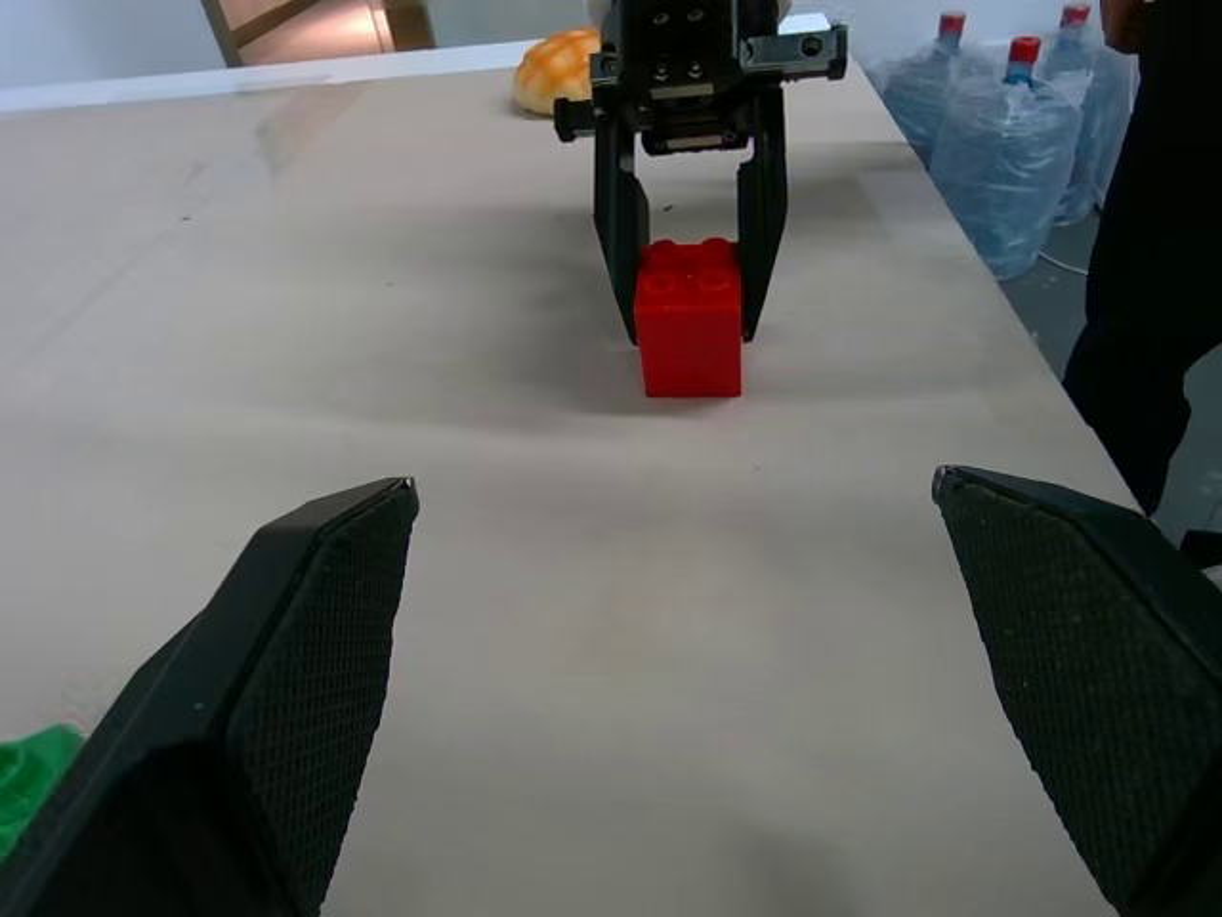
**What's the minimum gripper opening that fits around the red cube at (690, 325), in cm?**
3.1

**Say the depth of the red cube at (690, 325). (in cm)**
22.0

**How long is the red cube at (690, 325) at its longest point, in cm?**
4.8

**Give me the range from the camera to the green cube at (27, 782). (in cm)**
12.5

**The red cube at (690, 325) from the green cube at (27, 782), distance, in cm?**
18.1

